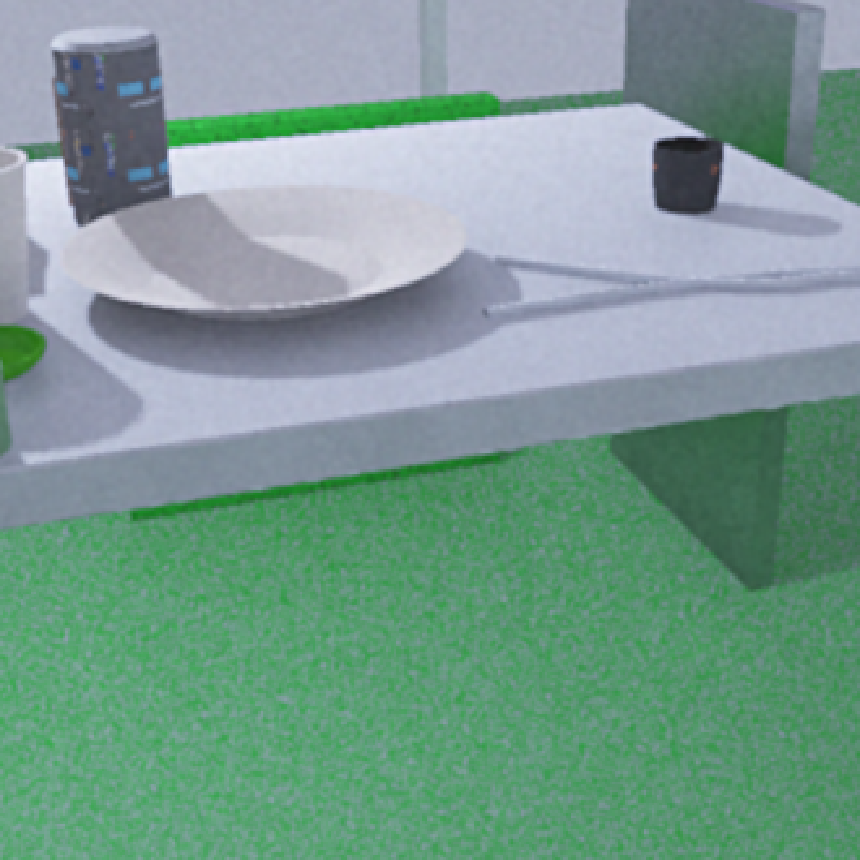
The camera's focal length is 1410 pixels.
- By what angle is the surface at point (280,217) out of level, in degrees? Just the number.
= 22
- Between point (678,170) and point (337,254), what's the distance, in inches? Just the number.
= 9.1
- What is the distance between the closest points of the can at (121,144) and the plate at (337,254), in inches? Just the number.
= 0.4
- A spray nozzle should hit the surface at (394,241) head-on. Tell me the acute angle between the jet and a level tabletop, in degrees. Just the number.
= 69
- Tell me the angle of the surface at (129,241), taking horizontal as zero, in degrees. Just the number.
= 24
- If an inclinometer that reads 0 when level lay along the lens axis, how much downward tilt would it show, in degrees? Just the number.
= 25
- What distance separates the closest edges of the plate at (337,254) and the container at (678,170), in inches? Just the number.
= 6.0
